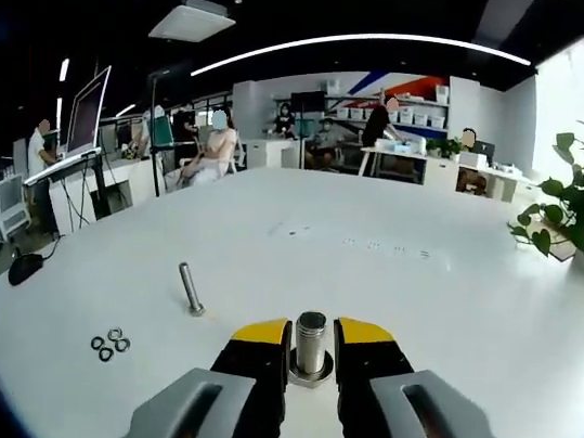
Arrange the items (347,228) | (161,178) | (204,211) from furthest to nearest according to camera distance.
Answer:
(161,178) → (204,211) → (347,228)

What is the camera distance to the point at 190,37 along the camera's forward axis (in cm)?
232.5

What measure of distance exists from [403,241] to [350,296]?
0.19 metres

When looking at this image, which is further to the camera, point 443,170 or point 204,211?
point 443,170

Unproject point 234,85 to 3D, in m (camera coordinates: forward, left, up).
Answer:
(4.744, 1.425, 3.240)

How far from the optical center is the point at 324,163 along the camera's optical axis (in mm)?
4002

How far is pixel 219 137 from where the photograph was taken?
199.2 centimetres

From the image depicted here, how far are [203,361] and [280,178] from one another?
2.574ft

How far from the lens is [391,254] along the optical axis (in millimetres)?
334

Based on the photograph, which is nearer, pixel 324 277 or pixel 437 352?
pixel 437 352

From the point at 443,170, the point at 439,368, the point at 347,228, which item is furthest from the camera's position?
the point at 443,170

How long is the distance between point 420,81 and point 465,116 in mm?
1029

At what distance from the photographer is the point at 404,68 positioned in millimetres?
3185

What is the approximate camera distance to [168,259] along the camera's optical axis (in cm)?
31.5

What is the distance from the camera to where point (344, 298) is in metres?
0.24

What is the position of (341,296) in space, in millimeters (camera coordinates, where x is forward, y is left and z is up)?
(248, -57, -89)

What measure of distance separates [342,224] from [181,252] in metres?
0.31

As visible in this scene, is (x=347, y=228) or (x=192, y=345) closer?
(x=192, y=345)

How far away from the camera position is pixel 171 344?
0.561 feet

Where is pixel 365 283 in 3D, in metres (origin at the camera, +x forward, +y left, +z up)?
(0.270, -0.092, -0.082)

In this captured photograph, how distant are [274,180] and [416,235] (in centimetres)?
58.0

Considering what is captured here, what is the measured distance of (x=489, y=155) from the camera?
5.948 feet

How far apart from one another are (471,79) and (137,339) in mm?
4919
